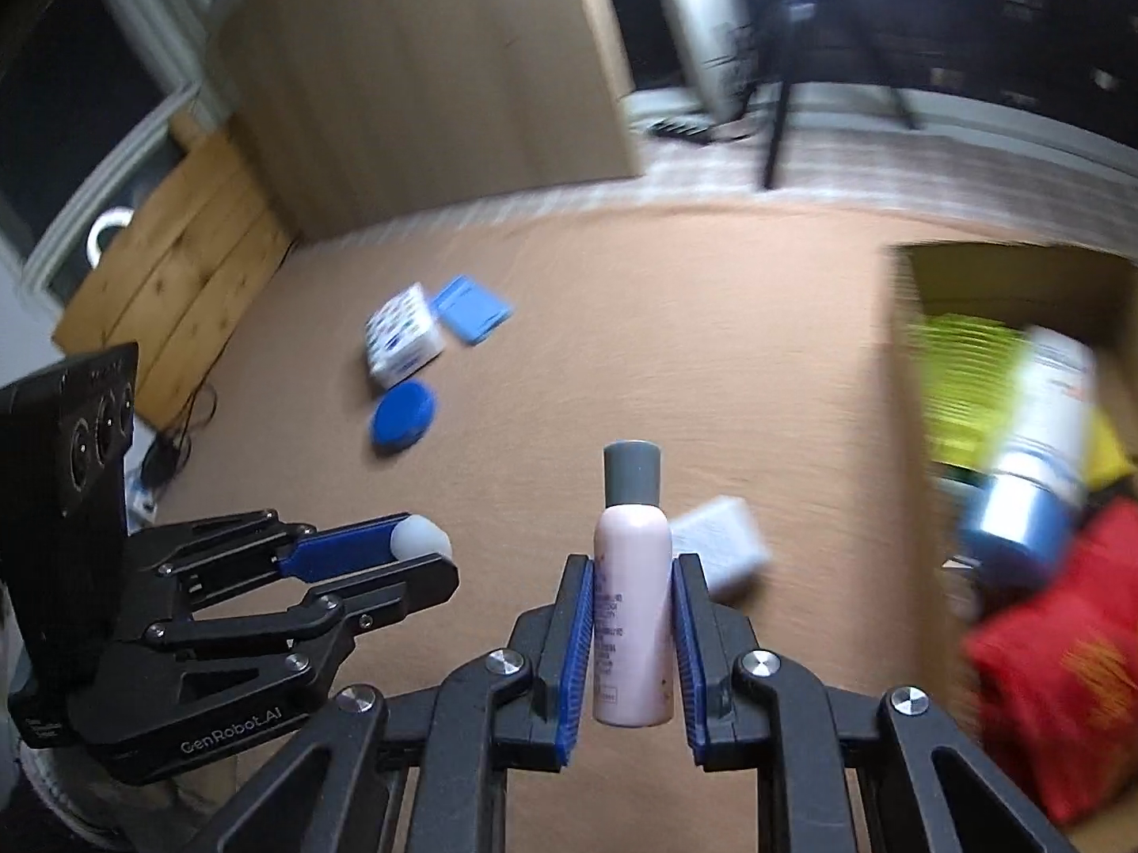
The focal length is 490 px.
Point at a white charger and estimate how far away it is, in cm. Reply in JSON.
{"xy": [718, 531], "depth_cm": 19.3}
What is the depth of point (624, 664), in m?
0.100
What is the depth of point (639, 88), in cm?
43.3
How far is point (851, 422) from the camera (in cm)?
22.1
